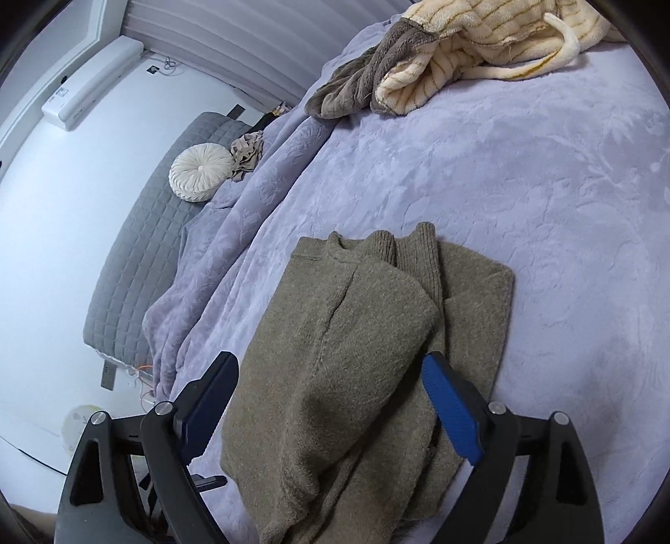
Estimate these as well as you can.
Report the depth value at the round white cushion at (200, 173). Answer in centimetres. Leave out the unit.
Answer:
112.7
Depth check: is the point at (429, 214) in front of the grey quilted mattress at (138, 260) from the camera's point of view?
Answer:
yes
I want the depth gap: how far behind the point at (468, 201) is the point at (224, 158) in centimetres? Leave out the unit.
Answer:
100.7
